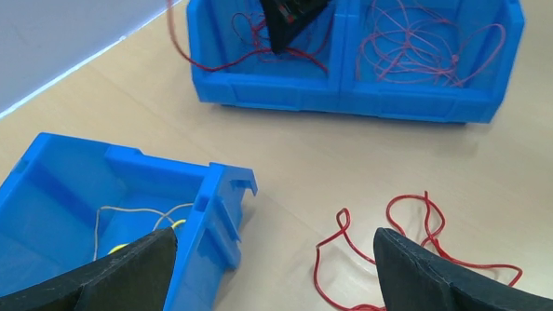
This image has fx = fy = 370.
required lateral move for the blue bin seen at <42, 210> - left
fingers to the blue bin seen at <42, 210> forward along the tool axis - 8.5 centimeters
